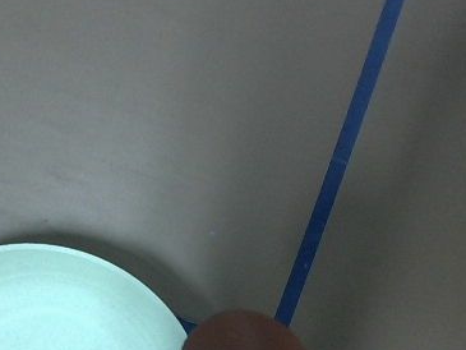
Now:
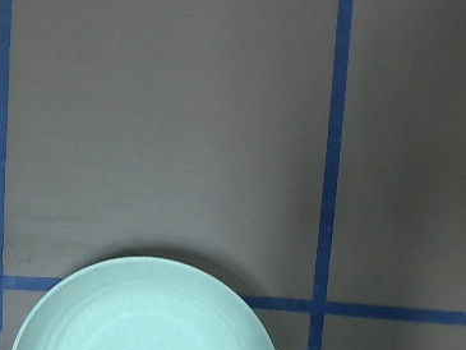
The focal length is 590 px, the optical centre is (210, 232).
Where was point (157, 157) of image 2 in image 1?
[121, 129]
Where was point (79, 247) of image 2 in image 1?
[0, 214]
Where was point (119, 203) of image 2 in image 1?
[61, 174]
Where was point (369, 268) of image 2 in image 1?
[340, 322]
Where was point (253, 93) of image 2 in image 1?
[256, 81]
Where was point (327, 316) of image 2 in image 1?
out of view
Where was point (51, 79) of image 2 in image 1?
out of view
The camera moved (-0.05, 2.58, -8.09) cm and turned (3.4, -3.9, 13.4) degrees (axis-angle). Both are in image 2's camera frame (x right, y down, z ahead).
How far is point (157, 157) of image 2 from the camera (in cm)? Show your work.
Same point in image 1: (121, 129)
Lens distortion: small
With the camera's turn undone = (121, 129) rotated by (-3.4, 3.9, -13.4) degrees = (145, 184)
Shift in y = 184 − 157 = 27 px
Pixels from centre = 184 − 232 = -48 px
Depth = (focal length × move down − pixels from centre × move ahead) / shift = (590 × 2.58 − (-48) × (-8.09)) / 27 = (1522.2 − 388.32) / 27 = 1133.88 / 27 = 42.0 cm
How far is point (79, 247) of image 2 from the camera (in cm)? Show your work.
Same point in image 1: (0, 214)
Lens distortion: small
With the camera's turn undone = (0, 214) rotated by (-3.4, 3.9, -13.4) degrees = (49, 292)
Shift in y = 292 − 247 = 45 px
Pixels from centre = 292 − 232 = 60 px
Depth = (focal length × move down − pixels from centre × move ahead) / shift = (590 × 2.58 − 60 × (-8.09)) / 45 = (1522.2 − (-485.4)) / 45 = 2007.6 / 45 = 44.6 cm
